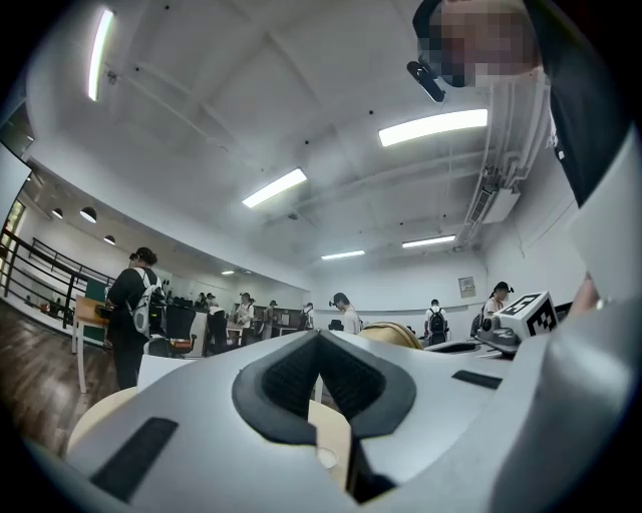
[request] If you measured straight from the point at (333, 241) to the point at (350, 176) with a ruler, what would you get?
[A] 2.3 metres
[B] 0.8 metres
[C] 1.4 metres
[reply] [A] 2.3 metres
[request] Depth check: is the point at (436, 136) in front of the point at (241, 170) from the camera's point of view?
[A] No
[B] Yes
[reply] [B] Yes
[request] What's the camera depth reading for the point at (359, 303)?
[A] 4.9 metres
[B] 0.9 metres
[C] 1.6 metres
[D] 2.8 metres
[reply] [A] 4.9 metres
